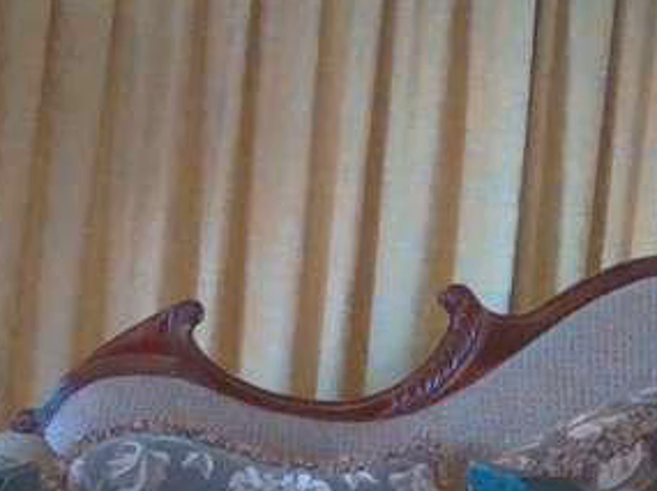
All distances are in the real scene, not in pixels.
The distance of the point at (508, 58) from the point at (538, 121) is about 0.19 m.
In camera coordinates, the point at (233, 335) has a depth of 2.42 m.
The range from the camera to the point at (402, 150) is 2.45 m.
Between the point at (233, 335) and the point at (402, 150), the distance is 0.66 m.
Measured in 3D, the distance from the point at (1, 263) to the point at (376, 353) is 1.04 m.
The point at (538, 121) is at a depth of 2.50 m.
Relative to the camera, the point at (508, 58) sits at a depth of 2.45 m.
